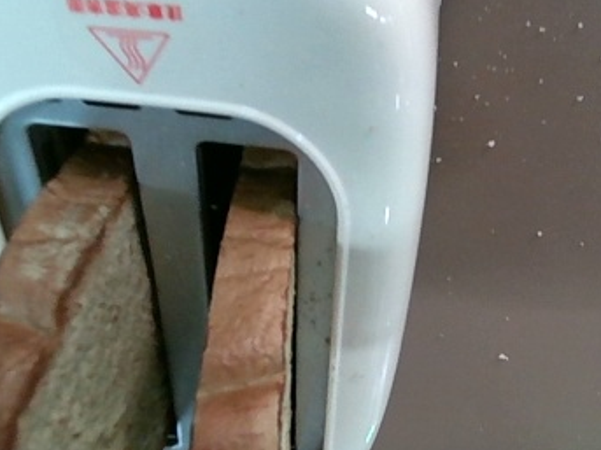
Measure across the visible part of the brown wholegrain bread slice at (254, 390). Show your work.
Actual span ≈ 1.9 cm
Edges: (200, 388), (289, 392)
Span in the image = √((289 - 200)² + (392 - 388)²) = 89 px
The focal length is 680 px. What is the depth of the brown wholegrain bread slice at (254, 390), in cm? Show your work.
Depth = focal length × actual span / span in the image = 680 × 1.9 / 89 = 14.5 cm
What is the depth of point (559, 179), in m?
0.354
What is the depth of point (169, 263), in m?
0.191
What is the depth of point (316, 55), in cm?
14.5
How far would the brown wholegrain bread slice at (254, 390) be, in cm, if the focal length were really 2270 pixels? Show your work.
Depth = focal length × actual span / span in the image = 2270 × 1.9 / 89 = 48.5 cm
